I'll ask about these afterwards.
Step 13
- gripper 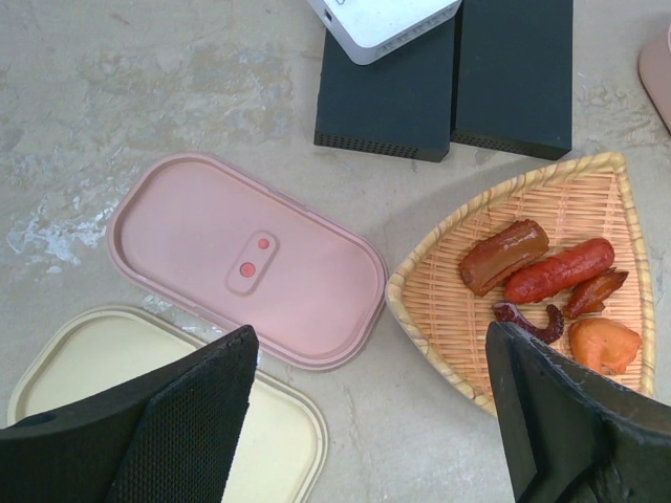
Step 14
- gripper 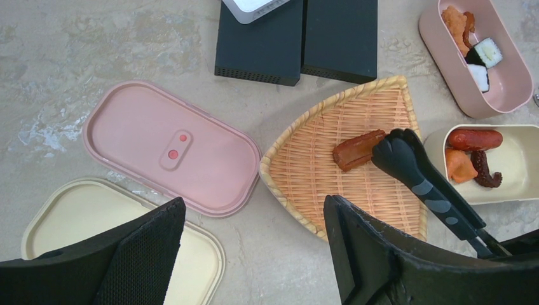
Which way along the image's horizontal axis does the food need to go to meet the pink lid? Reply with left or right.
Left.

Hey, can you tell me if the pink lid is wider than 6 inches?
No.

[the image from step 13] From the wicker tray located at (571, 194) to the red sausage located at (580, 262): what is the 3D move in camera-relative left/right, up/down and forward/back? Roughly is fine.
0 inches to the right, then 2 inches down, then 1 inch back.

